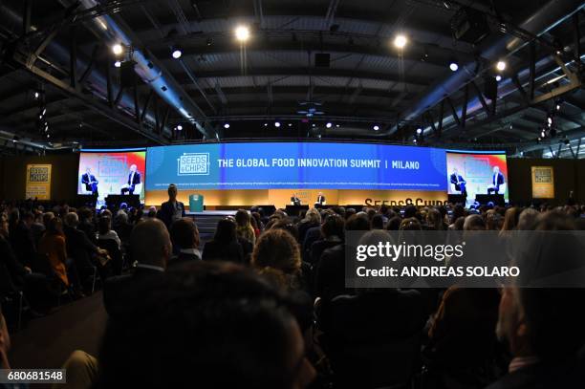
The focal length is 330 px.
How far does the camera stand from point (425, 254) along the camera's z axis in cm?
320

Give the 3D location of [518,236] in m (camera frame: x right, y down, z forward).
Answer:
(0.79, 0.15, 1.16)

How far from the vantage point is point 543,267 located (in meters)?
0.88

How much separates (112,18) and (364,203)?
9.72 metres

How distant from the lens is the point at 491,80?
8250mm

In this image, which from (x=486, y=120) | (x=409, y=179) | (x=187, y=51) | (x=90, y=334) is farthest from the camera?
(x=409, y=179)

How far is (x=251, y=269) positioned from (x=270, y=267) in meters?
1.68

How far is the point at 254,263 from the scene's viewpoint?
7.23 ft

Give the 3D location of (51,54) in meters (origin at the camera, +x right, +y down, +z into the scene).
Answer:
(-5.48, -3.17, 7.51)

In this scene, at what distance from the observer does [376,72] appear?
1016cm

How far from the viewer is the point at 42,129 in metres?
10.1

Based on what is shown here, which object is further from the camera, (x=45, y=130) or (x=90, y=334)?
(x=45, y=130)

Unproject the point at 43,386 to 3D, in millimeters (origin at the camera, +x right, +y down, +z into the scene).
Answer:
(-1740, 1343, 2311)

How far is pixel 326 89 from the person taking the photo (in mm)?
11688

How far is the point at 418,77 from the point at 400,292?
33.8 ft

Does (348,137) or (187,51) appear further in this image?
(348,137)

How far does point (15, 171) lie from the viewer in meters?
15.2

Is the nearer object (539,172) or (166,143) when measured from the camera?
(166,143)

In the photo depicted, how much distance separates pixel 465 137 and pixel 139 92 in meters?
14.9

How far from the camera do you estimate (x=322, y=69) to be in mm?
9914

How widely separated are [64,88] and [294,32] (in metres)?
5.23

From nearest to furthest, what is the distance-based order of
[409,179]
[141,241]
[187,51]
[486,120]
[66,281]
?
[141,241], [66,281], [187,51], [486,120], [409,179]

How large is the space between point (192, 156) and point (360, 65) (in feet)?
21.8
